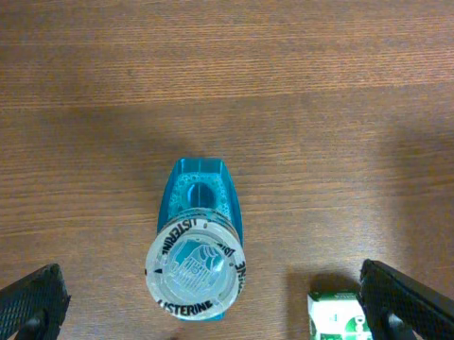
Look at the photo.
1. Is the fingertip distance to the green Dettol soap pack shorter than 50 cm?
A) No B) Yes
B
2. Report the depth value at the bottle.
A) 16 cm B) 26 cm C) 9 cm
C
